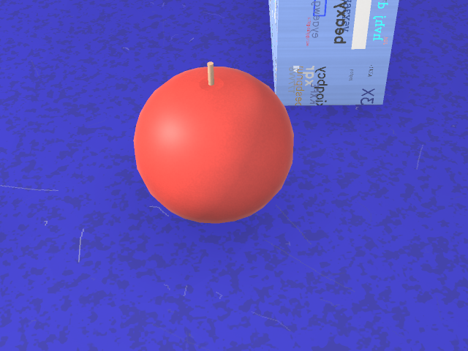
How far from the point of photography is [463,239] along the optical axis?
312 mm

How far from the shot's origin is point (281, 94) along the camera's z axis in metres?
0.385

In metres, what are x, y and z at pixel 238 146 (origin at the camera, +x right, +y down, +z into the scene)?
(0.002, -0.012, 0.279)

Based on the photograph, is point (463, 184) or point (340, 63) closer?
point (463, 184)

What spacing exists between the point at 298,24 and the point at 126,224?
136mm

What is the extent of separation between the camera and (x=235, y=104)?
283 mm

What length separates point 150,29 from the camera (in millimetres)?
457

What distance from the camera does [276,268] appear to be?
30.2 centimetres

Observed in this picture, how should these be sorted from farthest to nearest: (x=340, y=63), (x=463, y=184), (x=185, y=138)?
1. (x=340, y=63)
2. (x=463, y=184)
3. (x=185, y=138)

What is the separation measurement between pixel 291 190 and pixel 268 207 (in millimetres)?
16

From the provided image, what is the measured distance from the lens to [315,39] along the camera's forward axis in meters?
0.361

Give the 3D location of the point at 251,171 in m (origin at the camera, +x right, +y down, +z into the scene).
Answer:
(0.007, -0.002, 0.283)

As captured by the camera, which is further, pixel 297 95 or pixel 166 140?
pixel 297 95

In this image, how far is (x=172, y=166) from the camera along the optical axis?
282 mm

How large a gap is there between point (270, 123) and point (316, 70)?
98 millimetres

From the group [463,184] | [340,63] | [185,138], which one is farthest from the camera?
[340,63]

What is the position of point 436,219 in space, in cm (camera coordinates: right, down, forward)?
(9.5, 2.1, 32.2)

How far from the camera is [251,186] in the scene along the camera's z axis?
11.29 inches

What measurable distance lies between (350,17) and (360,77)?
0.126 ft

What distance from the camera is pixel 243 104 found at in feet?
0.934

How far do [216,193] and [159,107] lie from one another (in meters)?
0.044

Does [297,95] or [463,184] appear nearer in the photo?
[463,184]

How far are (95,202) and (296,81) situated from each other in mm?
129
